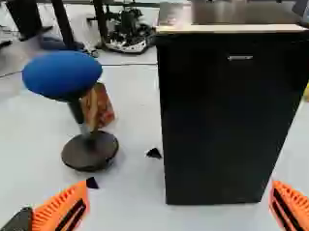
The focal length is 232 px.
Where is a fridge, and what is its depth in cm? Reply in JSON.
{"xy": [232, 112], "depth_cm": 77.0}
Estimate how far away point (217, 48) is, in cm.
63.0
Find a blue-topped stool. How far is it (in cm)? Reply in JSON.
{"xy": [62, 75], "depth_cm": 92.4}
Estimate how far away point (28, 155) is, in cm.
136.6
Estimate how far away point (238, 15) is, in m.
0.766
